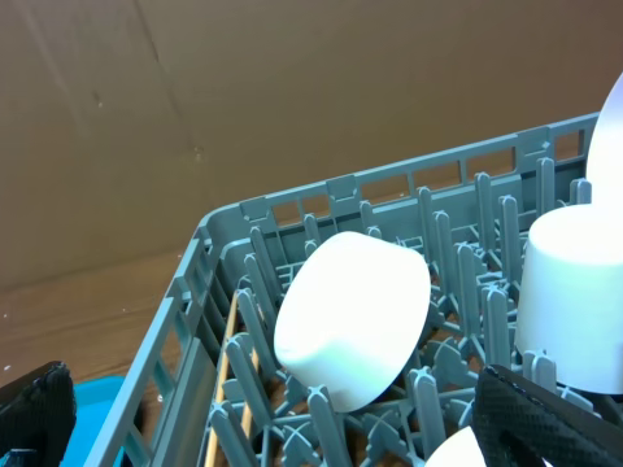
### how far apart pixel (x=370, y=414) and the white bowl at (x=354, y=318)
From pixel (x=370, y=414) to the white bowl at (x=354, y=318) it is 7.0 centimeters.

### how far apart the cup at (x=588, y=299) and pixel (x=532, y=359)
From the cup at (x=588, y=299) to pixel (x=532, y=359) it is 5.1 centimeters.

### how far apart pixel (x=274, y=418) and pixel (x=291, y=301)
From pixel (x=274, y=418) to pixel (x=291, y=301) it is 8.3 centimeters.

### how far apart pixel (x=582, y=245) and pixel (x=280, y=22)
From pixel (x=582, y=245) to pixel (x=280, y=22) it is 42.7 centimeters.

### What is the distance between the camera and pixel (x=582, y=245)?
Pixel (x=582, y=245) appears at a camera distance of 22.4 centimeters.

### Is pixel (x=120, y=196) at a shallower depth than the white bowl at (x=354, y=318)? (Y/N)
N

